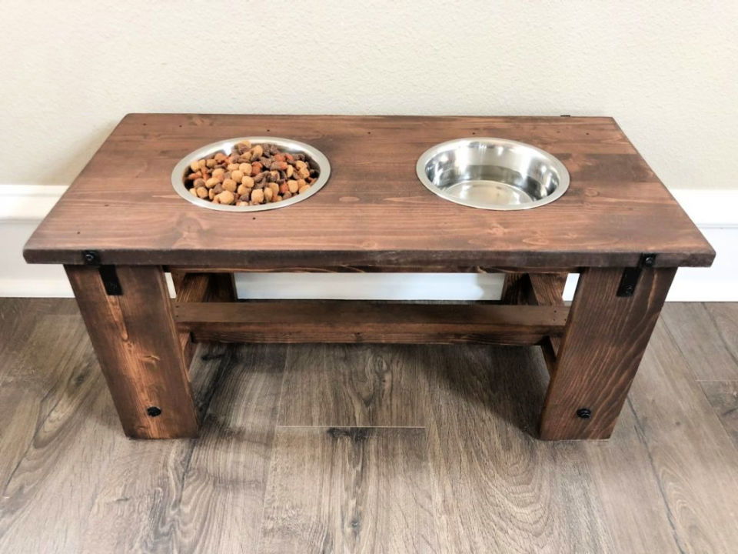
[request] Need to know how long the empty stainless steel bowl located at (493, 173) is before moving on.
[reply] Approx. 6.5 inches.
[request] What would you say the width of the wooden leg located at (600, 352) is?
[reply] Approx. 3.2 inches.
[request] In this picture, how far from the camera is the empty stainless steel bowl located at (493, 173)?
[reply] Approx. 39.0 inches.
